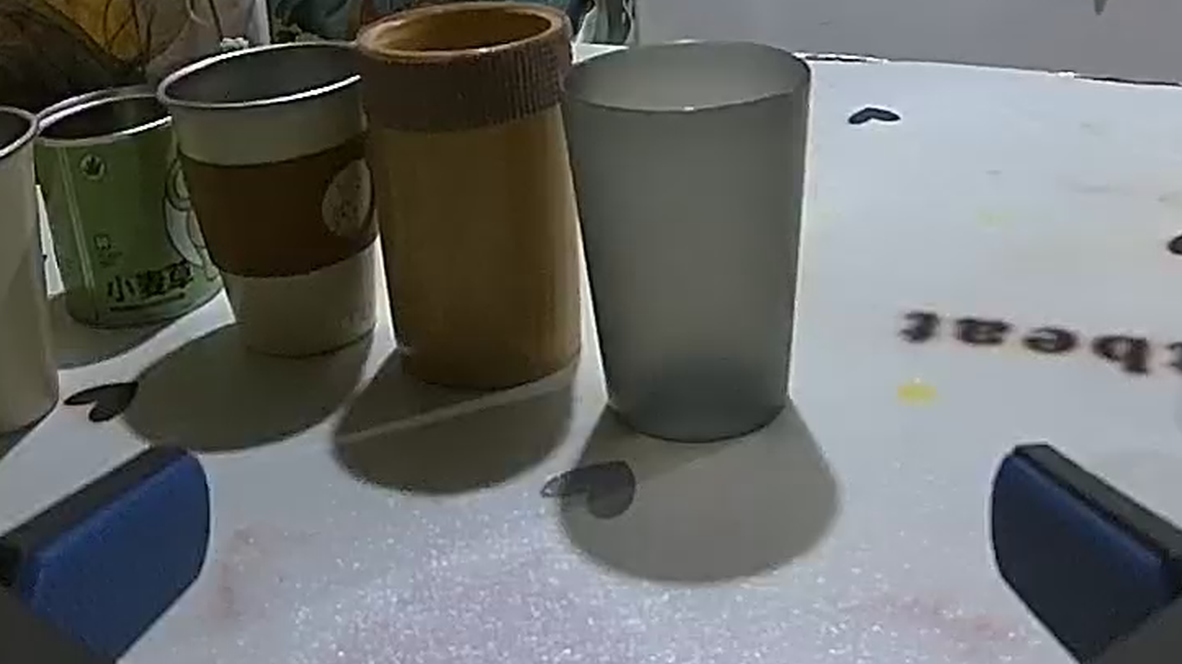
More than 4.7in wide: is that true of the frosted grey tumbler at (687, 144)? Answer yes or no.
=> No
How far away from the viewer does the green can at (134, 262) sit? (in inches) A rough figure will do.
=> 18
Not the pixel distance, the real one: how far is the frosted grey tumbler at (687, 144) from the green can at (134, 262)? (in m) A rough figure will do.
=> 0.25
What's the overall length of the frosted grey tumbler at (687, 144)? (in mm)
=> 123
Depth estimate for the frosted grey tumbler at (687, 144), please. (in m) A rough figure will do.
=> 0.34
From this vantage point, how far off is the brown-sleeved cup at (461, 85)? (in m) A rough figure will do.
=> 0.38
